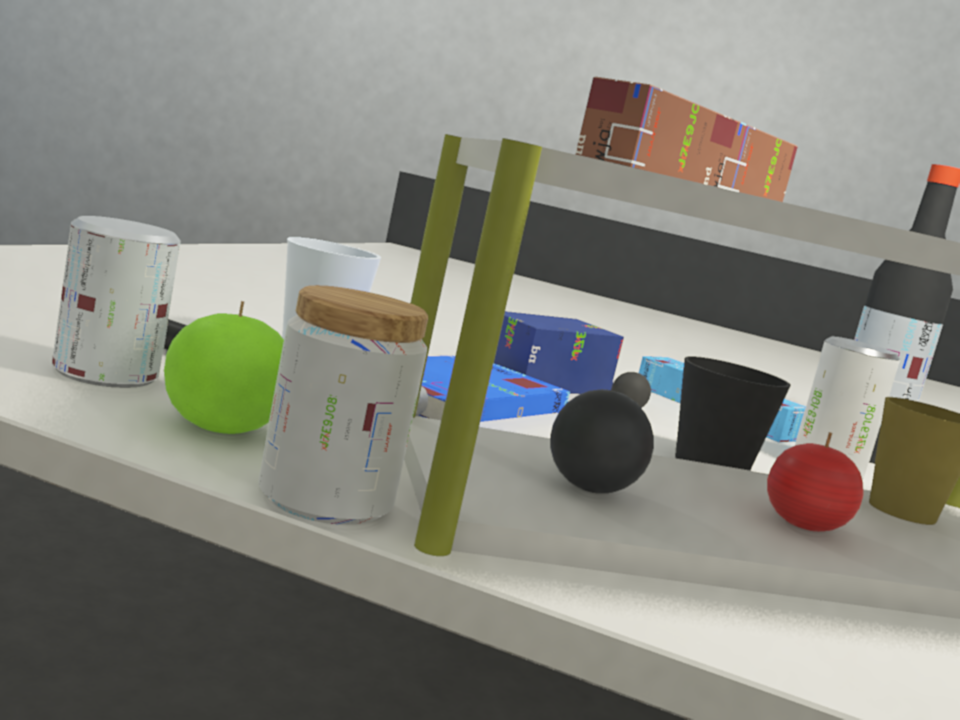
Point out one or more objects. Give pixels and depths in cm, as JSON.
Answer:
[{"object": "ball", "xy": [602, 441], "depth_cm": 61.2}, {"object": "can", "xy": [115, 302], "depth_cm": 68.6}]

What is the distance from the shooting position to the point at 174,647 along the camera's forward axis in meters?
1.62

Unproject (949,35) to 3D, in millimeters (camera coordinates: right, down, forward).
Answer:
(1383, -956, 2950)

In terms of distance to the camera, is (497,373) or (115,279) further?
(497,373)

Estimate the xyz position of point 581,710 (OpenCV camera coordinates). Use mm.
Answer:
(173, 596, 1702)

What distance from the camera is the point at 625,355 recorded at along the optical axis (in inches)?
53.11

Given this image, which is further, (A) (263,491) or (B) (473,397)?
(A) (263,491)

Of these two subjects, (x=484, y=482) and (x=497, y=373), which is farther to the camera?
(x=497, y=373)

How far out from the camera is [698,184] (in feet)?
1.72

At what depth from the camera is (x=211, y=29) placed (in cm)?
322.2

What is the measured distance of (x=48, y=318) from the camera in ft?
2.81

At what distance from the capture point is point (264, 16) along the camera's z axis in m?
3.19

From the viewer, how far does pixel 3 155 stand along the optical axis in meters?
3.38

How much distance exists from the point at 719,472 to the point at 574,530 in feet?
0.79

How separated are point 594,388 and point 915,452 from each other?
14.49 inches

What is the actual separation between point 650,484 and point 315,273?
1.134ft

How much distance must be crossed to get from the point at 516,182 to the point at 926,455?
41.9cm

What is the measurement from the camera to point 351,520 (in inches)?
21.48
